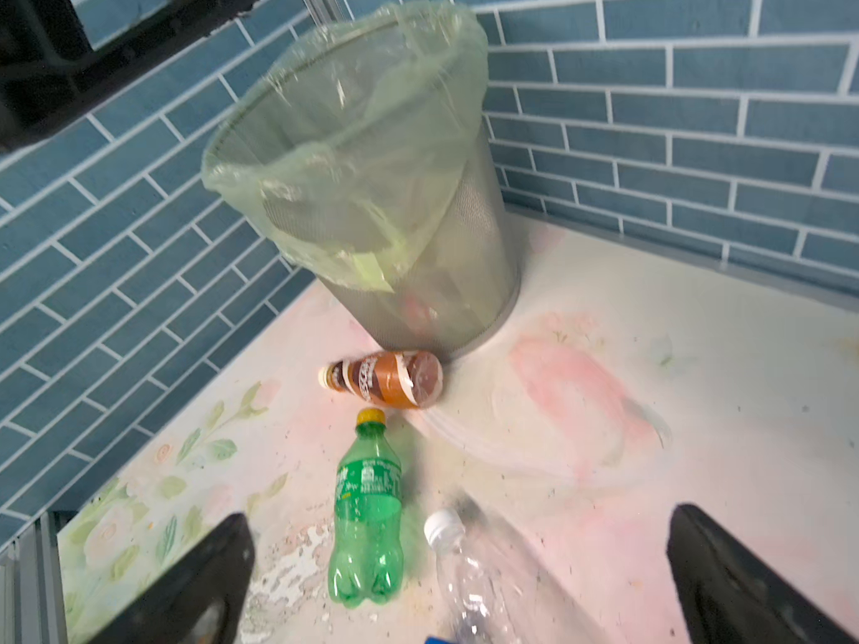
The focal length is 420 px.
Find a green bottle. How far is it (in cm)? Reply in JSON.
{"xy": [368, 554], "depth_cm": 35.2}
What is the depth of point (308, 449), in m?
0.501
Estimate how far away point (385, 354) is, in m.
0.473
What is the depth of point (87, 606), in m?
0.474
